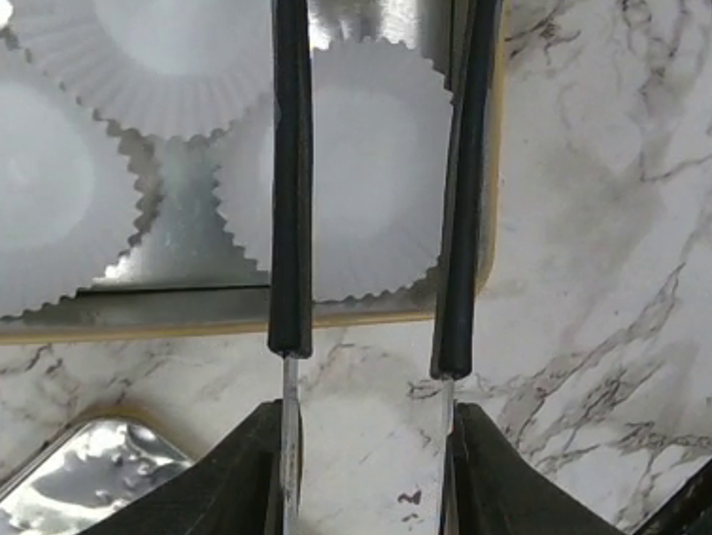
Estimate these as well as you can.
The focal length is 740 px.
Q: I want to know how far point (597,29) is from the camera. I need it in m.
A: about 0.263 m
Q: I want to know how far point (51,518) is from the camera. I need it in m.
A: about 0.269 m
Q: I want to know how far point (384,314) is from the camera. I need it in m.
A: about 0.217 m
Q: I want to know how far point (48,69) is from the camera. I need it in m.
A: about 0.212 m
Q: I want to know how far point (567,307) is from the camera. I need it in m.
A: about 0.285 m
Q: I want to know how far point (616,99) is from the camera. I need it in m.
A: about 0.270 m
